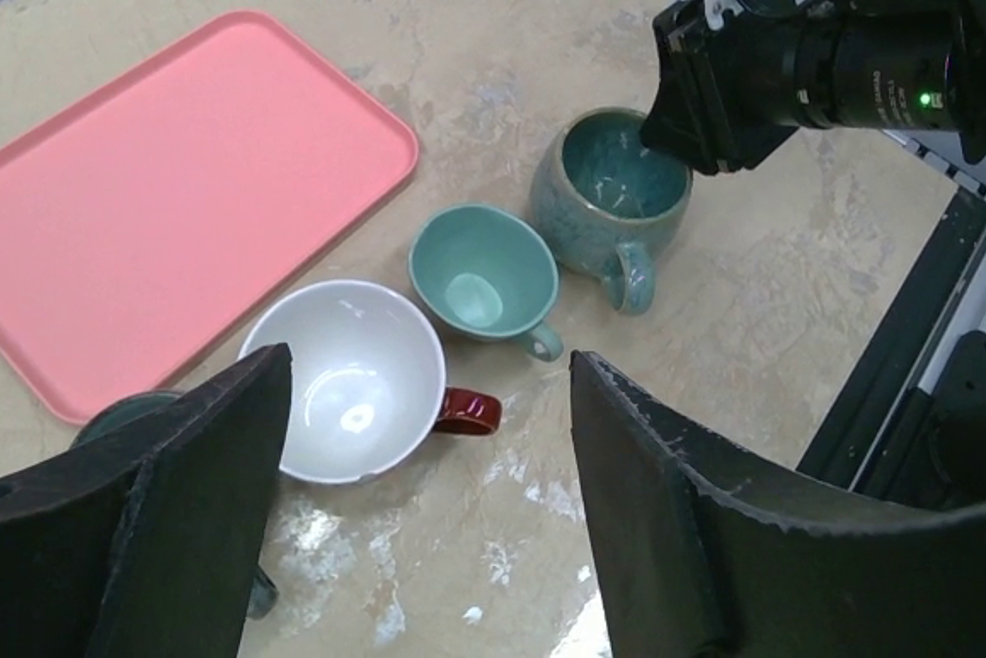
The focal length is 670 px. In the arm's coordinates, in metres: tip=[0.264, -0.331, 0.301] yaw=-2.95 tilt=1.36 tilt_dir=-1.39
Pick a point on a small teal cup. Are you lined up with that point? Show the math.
Small teal cup: at (482, 270)
Where the gripper would land if it went straight down: (414, 530)
Error right in the image ≈ 0.041 m
Error up in the image ≈ 0.167 m
Image right, in the arm's axes = (cos(yaw), sin(yaw)) = (cos(-2.95), sin(-2.95)) = (-0.982, -0.190)
Image up, in the arm's axes = (-sin(yaw), cos(yaw)) = (0.190, -0.982)
Move = error right · image right + error up · image up = 0.041 · (-0.982, -0.190) + 0.167 · (0.190, -0.982) = (-0.009, -0.172) m
New position = tip + move = (0.264, -0.331) + (-0.009, -0.172) = (0.255, -0.503) m
Distance to move = √((-0.009)² + (-0.172)²) = 0.172 m
Lined up (within 0.02 m)? 0.172 ≥ 0.02, so no
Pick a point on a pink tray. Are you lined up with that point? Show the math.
Pink tray: at (104, 248)
Where the gripper would land if it went straight down: (414, 530)
Error right in the image ≈ -0.220 m
Error up in the image ≈ 0.176 m
Image right, in the arm's axes = (cos(yaw), sin(yaw)) = (cos(-2.95), sin(-2.95)) = (-0.982, -0.190)
Image up, in the arm's axes = (-sin(yaw), cos(yaw)) = (0.190, -0.982)
Move = error right · image right + error up · image up = -0.220 · (-0.982, -0.190) + 0.176 · (0.190, -0.982) = (0.249, -0.131) m
New position = tip + move = (0.264, -0.331) + (0.249, -0.131) = (0.513, -0.462) m
Distance to move = √(0.249² + (-0.131)²) = 0.281 m
Lined up (within 0.02 m)? 0.281 ≥ 0.02, so no
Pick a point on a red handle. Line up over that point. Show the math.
Red handle: at (467, 415)
Where the gripper would land if it went straight down: (414, 530)
Error right in the image ≈ 0.026 m
Error up in the image ≈ 0.050 m
Image right, in the arm's axes = (cos(yaw), sin(yaw)) = (cos(-2.95), sin(-2.95)) = (-0.982, -0.190)
Image up, in the arm's axes = (-sin(yaw), cos(yaw)) = (0.190, -0.982)
Move = error right · image right + error up · image up = 0.026 · (-0.982, -0.190) + 0.050 · (0.190, -0.982) = (-0.016, -0.054) m
New position = tip + move = (0.264, -0.331) + (-0.016, -0.054) = (0.248, -0.385) m
Distance to move = √((-0.016)² + (-0.054)²) = 0.056 m
Lined up already (within 0.02 m)? 0.056 ≥ 0.02, so no
